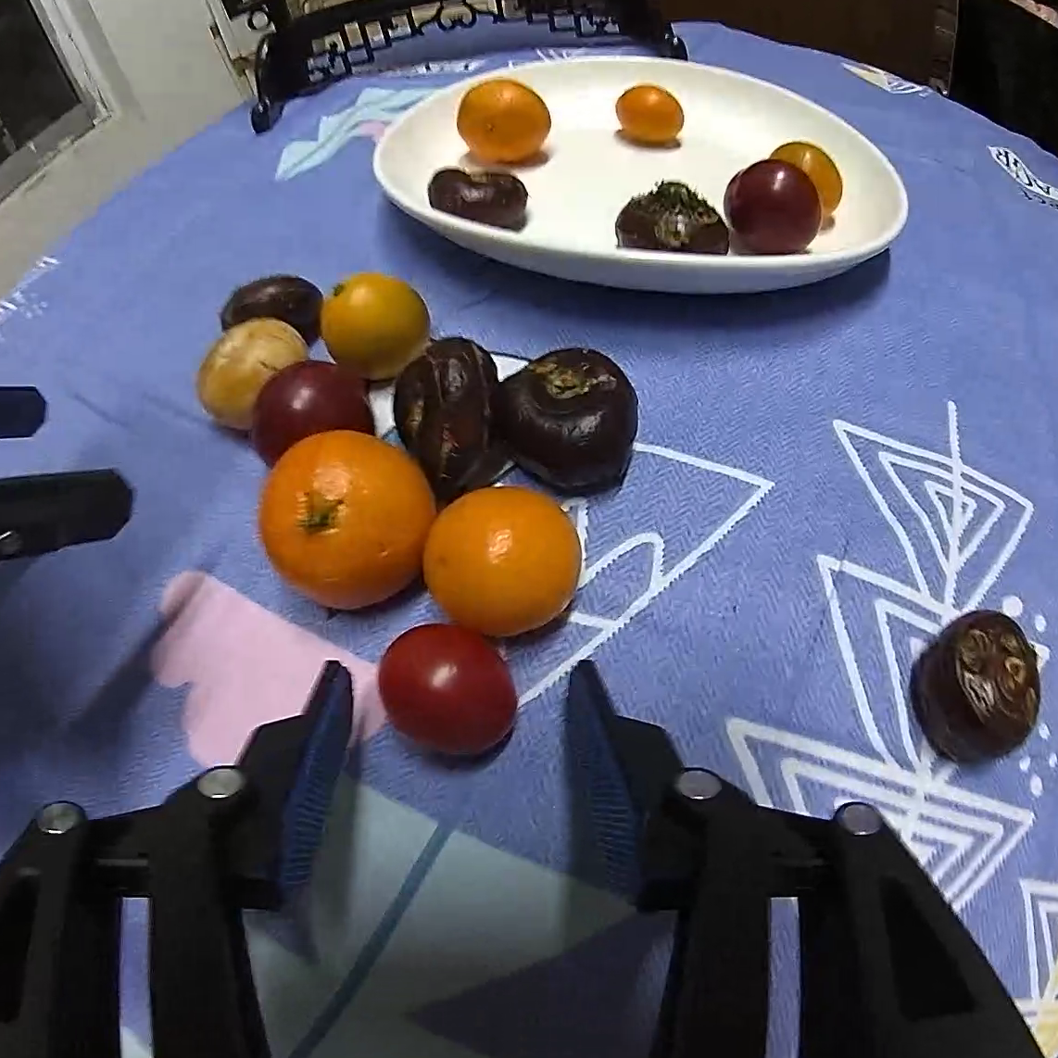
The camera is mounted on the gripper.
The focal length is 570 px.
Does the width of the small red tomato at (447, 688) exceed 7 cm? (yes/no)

No

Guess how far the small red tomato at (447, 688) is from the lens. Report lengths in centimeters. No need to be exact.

12 cm

